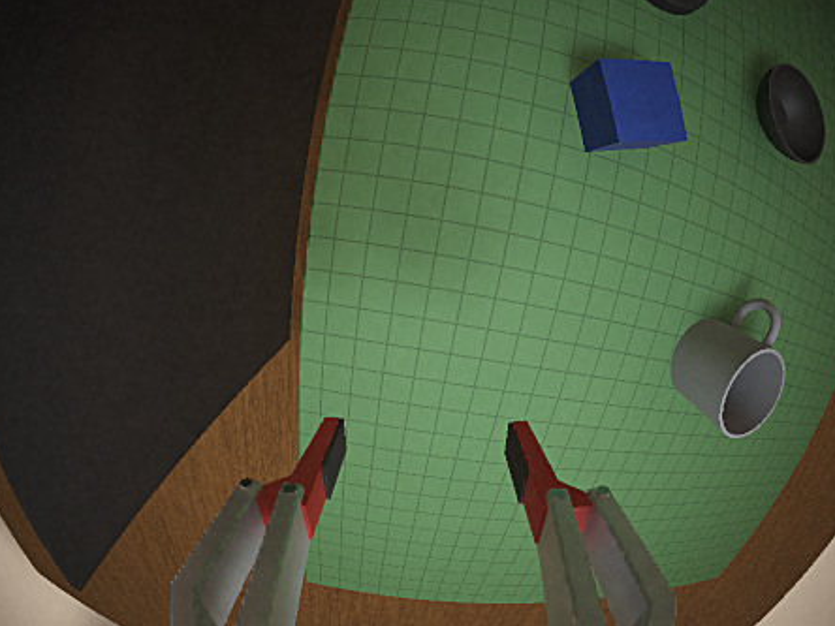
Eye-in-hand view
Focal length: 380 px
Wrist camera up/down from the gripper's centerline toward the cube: up
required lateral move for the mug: right
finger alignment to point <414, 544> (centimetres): left by 2, then down by 25
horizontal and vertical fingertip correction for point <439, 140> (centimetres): right by 1, then up by 14
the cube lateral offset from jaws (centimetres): right by 13
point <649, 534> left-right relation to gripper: right
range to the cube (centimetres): 18
